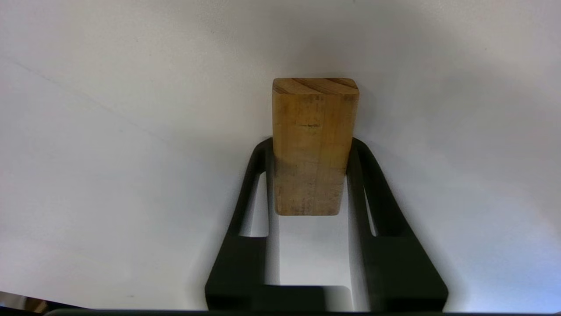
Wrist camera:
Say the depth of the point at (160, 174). About 15 cm
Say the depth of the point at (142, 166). About 15 cm
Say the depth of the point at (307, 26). About 11 cm
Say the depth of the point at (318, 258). About 20 cm
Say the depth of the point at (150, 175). About 15 cm
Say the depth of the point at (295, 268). About 21 cm
